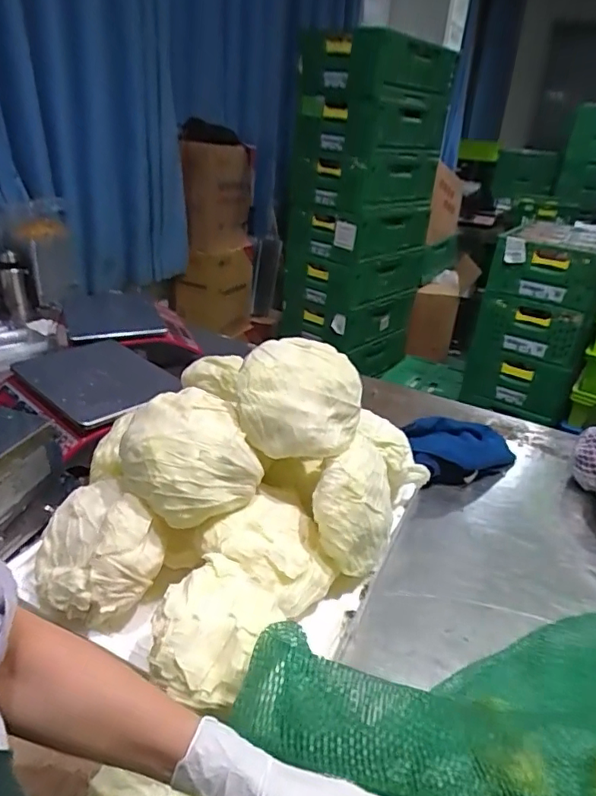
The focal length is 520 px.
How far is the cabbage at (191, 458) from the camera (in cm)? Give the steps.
Opposite edges: (155, 397), (218, 516)
Actual span ≈ 16.3 cm
Apparent span = √((218 − 155)² + (516 − 397)²) = 135 px
Depth = focal length × actual span ÷ apparent span = 520 × 16.3 ÷ 135 = 62.8 cm
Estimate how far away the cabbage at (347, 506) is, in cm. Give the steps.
Opposite edges: (355, 434), (370, 572)
Actual span ≈ 18.0 cm
Apparent span = √((370 − 355)² + (572 − 434)²) = 139 px
Depth = focal length × actual span ÷ apparent span = 520 × 18.0 ÷ 139 = 67.3 cm
